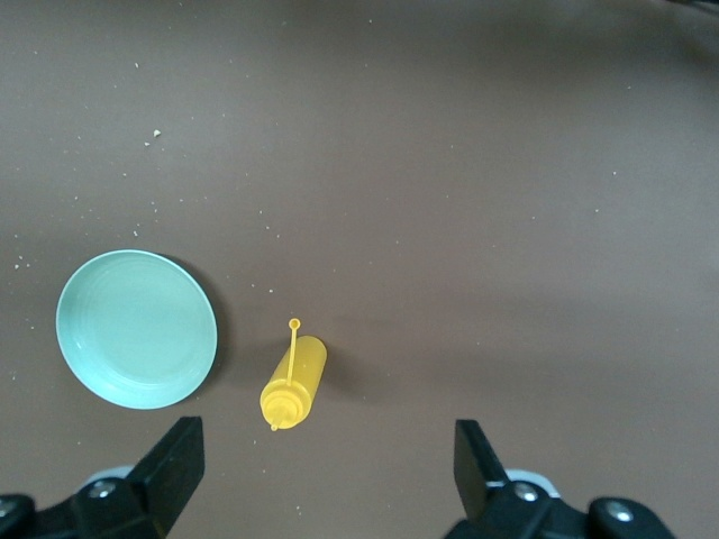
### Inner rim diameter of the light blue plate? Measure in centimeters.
18.5 cm

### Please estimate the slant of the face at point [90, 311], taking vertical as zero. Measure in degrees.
76°

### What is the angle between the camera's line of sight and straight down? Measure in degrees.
9°

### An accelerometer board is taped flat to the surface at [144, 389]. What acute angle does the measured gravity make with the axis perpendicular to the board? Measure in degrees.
30°

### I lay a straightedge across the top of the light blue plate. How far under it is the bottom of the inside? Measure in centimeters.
1.8 cm

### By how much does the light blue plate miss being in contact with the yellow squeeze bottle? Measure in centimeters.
9.0 cm

